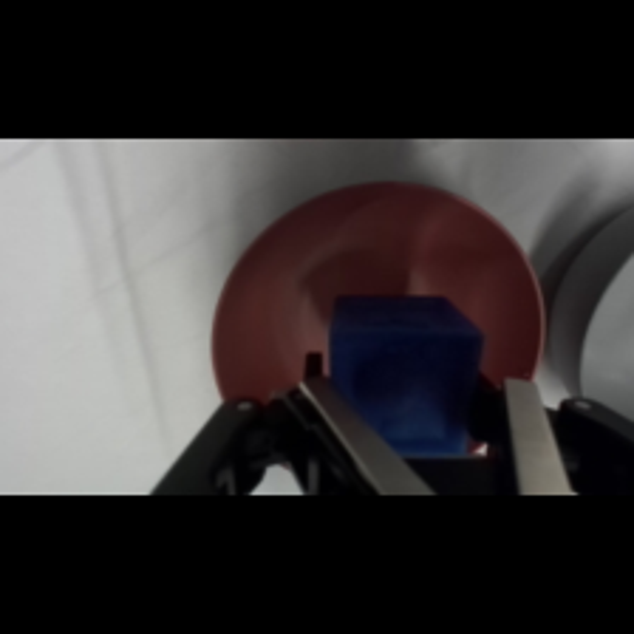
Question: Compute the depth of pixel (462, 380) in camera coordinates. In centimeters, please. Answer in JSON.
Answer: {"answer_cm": 12.3}

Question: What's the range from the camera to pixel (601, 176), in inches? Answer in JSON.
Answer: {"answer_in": 8.3}

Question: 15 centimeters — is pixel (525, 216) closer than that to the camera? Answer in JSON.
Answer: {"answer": false}

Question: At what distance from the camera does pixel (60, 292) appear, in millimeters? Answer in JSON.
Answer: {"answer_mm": 221}

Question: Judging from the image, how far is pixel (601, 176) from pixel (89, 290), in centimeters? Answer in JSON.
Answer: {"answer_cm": 33.1}

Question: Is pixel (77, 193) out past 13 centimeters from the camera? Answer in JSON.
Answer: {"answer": true}

